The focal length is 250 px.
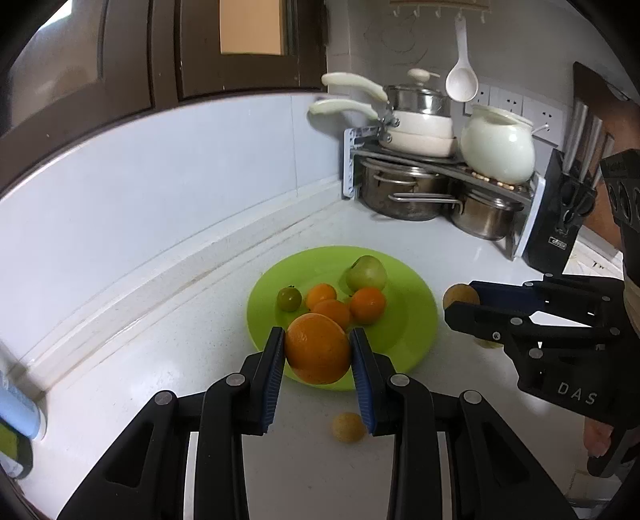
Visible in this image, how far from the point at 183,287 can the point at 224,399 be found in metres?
0.313

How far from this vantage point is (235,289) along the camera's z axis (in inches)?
13.03

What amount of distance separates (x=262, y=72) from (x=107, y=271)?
0.424m

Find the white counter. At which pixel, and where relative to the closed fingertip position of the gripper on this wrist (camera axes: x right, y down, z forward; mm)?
[160,340], offset (-197, 52, 125)

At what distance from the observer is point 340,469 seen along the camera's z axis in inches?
6.02

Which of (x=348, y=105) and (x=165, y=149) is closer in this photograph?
(x=165, y=149)

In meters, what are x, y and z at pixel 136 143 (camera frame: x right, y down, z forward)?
(-0.218, -0.154, 0.206)

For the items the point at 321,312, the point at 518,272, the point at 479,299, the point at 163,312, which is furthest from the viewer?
the point at 518,272

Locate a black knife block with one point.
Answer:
[560, 224]

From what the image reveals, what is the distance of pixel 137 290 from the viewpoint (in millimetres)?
270

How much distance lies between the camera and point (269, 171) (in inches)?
15.34

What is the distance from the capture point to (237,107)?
28.8 cm

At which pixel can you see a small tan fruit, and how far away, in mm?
(349, 427), 165 mm

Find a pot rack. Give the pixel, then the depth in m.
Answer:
[427,165], 0.383 m

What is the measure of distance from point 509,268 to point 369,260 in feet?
0.949

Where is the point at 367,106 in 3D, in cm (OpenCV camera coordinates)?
(9.2, -30.7, 37.4)

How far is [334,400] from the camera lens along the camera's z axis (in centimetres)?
20.6

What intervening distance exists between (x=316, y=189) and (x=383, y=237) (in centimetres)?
17.5

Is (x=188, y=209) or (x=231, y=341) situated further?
(x=188, y=209)

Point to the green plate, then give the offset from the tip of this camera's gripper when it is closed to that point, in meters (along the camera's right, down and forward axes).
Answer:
[412, 320], offset (0.108, 0.020, 0.130)

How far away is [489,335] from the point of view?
10.3cm

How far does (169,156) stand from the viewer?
0.250 meters
